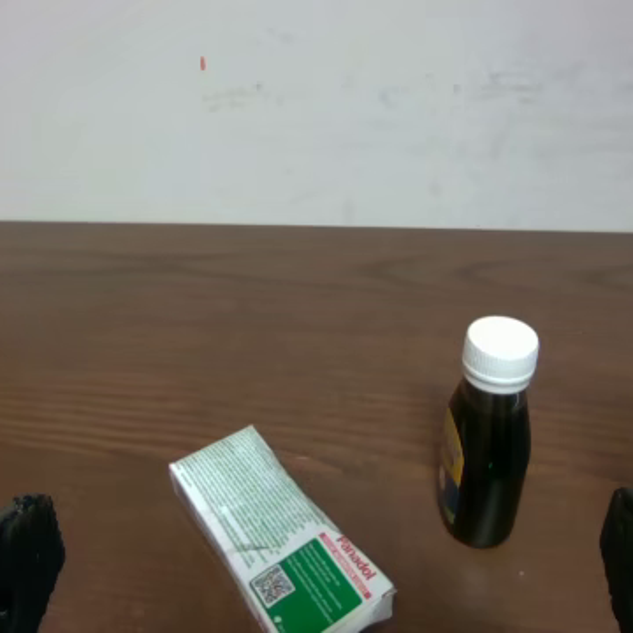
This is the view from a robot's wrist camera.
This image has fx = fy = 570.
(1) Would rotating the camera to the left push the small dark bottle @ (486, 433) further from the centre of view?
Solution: yes
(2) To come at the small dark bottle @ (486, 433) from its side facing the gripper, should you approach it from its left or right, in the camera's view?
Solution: left
